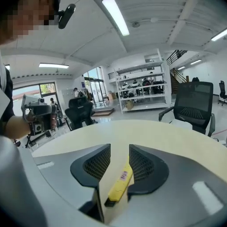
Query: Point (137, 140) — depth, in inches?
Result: The camera is 11.2 in from point (137, 140).
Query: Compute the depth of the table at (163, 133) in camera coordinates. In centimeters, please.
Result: It's about 26.5 cm away.
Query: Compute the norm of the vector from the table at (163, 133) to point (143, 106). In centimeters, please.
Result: roughly 271.5 cm
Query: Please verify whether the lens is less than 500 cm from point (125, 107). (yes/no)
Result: Yes
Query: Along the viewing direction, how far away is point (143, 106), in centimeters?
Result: 272.7 cm from the camera.
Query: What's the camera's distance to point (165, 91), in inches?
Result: 89.0 in from the camera.
